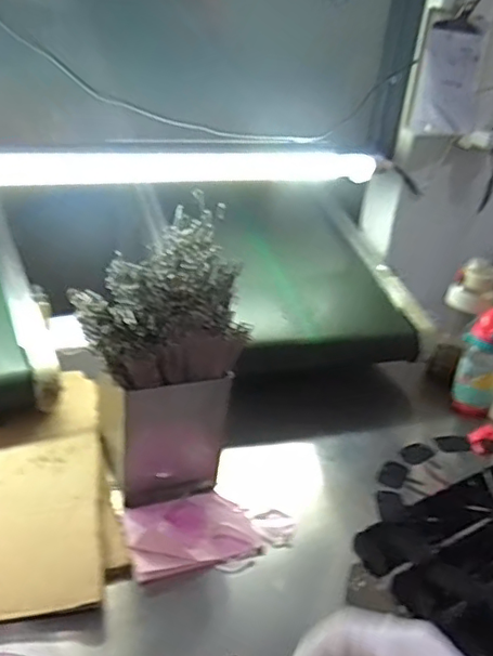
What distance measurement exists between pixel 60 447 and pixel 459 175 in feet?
3.258

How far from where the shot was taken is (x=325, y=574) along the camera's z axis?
846 mm

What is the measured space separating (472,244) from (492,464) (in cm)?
65.7

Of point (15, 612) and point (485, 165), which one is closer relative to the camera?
point (15, 612)

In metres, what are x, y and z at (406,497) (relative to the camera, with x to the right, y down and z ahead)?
(0.213, 0.226, 0.829)

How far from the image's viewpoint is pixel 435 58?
124.6 cm

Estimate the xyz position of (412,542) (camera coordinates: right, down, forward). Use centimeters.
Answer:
(20.7, 26.9, 77.5)

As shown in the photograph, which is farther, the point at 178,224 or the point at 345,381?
the point at 345,381

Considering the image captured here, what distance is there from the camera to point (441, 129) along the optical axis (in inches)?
51.48

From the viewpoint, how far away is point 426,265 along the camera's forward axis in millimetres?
1461

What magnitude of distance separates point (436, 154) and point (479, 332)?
16.56 inches

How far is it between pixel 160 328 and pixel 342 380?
1.953 feet

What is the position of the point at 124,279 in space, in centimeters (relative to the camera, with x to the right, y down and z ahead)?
(-14.6, -5.7, 77.3)

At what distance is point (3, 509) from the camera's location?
84.9 cm

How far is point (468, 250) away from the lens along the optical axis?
4.693ft

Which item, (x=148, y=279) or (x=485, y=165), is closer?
(x=148, y=279)

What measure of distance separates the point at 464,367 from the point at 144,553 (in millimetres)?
695

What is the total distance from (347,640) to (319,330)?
0.846 m

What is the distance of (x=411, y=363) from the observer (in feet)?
4.149

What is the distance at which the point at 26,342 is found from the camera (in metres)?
1.033

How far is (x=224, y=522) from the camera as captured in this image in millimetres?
884

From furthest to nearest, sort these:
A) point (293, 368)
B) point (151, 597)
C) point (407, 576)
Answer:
point (293, 368) > point (151, 597) > point (407, 576)

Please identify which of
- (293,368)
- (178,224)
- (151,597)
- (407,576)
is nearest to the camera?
(407,576)
